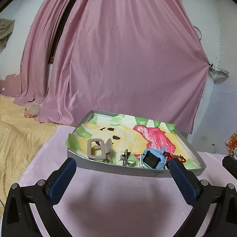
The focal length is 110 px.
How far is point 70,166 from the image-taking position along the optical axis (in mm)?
92

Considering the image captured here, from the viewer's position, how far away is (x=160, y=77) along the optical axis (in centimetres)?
96.2

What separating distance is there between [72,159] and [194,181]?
11.3 centimetres

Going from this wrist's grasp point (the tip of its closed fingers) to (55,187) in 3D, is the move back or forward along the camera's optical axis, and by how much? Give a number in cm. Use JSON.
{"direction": "back", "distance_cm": 6.6}

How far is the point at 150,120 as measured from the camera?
1.413ft

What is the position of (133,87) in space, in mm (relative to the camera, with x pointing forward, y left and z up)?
(982, -130, 282)

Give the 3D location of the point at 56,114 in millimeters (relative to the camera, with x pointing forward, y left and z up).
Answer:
(755, 469, 41)

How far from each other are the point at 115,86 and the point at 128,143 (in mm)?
745

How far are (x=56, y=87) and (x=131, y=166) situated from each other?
972mm

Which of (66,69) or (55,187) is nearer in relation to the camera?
(55,187)

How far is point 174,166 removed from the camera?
0.09 metres

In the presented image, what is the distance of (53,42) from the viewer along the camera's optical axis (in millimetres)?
908

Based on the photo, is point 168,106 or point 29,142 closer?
point 29,142

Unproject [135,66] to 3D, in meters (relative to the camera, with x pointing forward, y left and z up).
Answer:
(0.926, -0.143, 0.467)

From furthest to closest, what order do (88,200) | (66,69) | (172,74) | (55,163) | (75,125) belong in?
(172,74), (66,69), (75,125), (55,163), (88,200)

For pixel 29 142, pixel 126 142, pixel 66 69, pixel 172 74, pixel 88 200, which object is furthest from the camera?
pixel 172 74

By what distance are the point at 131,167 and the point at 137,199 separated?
0.06 m

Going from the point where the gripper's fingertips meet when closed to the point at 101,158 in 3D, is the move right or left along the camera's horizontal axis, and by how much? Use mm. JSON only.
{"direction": "left", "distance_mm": 37}

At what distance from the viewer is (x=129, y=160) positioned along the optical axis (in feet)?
0.80

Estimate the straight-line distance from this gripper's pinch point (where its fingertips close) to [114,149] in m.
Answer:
0.15

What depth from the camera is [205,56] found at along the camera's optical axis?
0.81m

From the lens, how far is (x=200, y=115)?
1.16 m

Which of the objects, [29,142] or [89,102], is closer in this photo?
[29,142]

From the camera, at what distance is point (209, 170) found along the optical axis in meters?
0.25

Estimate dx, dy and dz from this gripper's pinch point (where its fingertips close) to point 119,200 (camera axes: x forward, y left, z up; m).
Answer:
(0.021, 0.004, -0.089)

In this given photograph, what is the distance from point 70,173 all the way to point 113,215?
105 mm

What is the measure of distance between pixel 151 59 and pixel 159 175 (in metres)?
1.00
